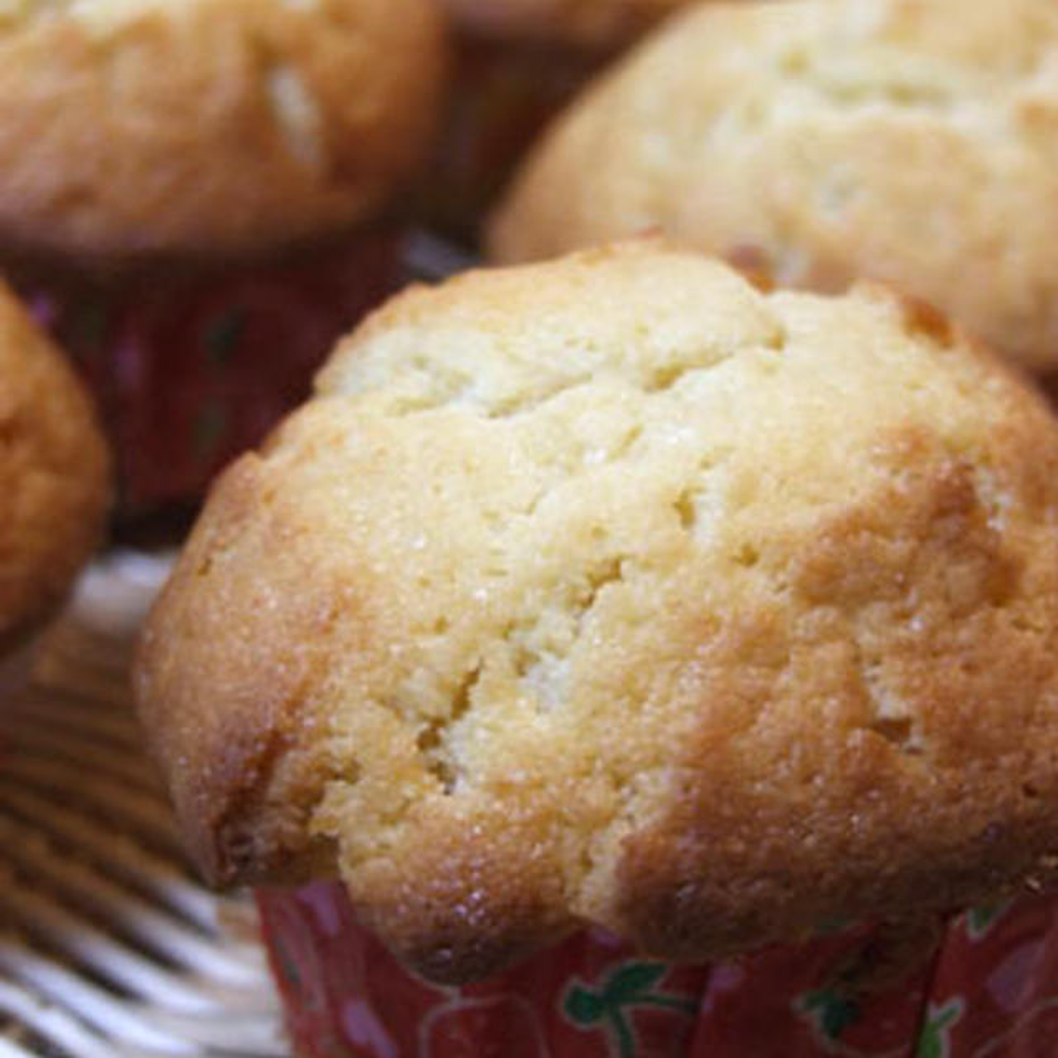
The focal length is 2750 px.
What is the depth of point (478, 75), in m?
0.421
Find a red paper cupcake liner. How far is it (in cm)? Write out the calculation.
Pixel: (207, 354)
Edges: (98, 404), (402, 262)
Size in pixels = sqrt((402 - 98)^2 + (404 - 262)^2) = 336 px
Actual size: about 4.6 cm
Depth = focal length * actual size / size in pixels = 2750 * 4.6 / 336 = 37.6 cm
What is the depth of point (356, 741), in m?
0.273
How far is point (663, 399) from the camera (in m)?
0.286
